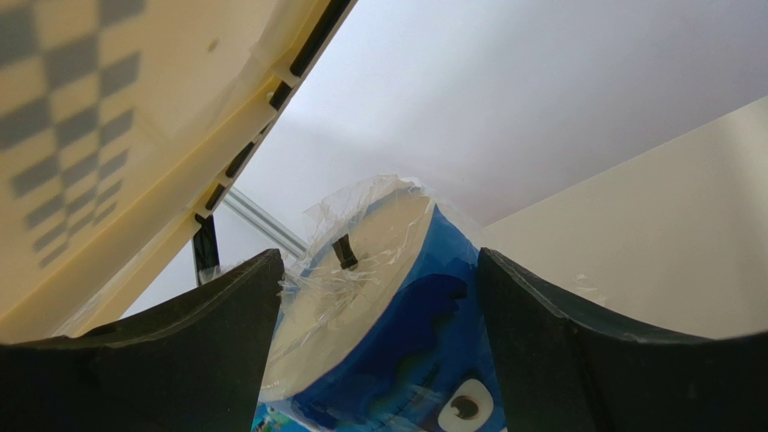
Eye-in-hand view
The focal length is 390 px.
[request] fingertips to the blue-printed paper roll located at 380,363 under 2 cm? Reply YES or NO.
[reply] NO
